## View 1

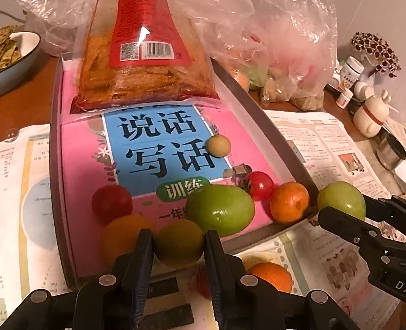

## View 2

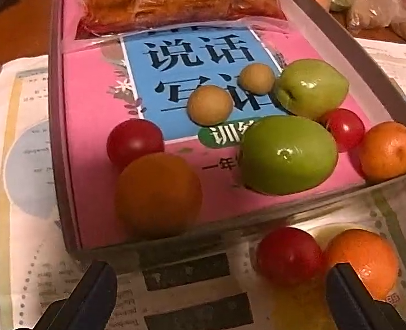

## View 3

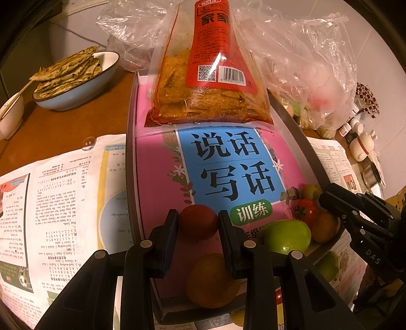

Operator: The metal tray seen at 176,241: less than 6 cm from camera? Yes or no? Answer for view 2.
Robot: No.
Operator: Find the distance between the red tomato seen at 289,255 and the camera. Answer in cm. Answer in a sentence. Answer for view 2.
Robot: The estimated depth of the red tomato seen at 289,255 from the camera is 15.4 cm.
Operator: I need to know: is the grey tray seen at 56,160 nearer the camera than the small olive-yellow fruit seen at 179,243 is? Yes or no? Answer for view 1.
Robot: No.
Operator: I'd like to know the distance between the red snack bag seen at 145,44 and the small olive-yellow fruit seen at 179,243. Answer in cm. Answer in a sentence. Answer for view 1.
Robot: The Euclidean distance from the red snack bag seen at 145,44 to the small olive-yellow fruit seen at 179,243 measures 20.9 cm.
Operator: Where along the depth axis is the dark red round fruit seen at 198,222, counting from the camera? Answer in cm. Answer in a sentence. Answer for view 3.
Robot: The dark red round fruit seen at 198,222 lies at roughly 10.6 cm from the camera.
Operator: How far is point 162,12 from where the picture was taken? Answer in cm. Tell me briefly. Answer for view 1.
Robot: The scene depth at point 162,12 is 24.1 cm.
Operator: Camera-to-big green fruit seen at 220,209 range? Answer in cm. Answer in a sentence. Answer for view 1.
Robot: By my estimate, the big green fruit seen at 220,209 is 15.6 cm from the camera.
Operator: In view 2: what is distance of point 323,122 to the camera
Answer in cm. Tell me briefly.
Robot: The photo places point 323,122 at a depth of 20.9 cm.
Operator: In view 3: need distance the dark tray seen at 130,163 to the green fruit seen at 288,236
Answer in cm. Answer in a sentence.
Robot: The 3D distance between the dark tray seen at 130,163 and the green fruit seen at 288,236 comes to 14.3 cm.
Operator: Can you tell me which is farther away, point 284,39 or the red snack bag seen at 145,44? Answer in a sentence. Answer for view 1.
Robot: Between point 284,39 and the red snack bag seen at 145,44, the greater distance from the camera belongs to point 284,39.
